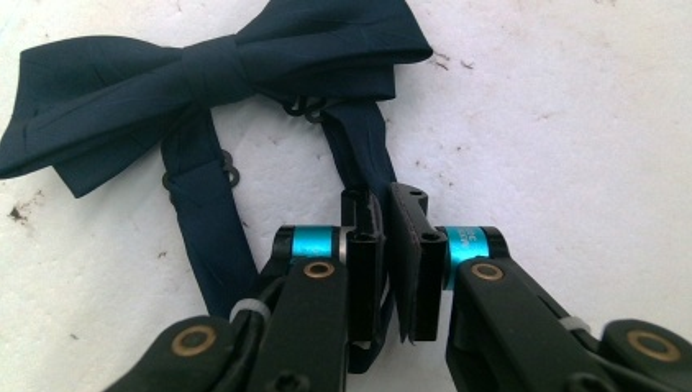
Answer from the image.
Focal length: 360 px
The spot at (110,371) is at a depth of 11.1 cm.
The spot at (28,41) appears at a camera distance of 12.2 cm.
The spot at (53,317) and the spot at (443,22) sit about 15.9 cm from each other.
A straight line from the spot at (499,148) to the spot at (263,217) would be 7.9 cm long.
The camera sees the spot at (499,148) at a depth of 11.5 cm.
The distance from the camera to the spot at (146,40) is 12.1 cm.
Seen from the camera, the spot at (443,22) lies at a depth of 11.9 cm.
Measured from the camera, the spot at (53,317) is 11.3 cm away.
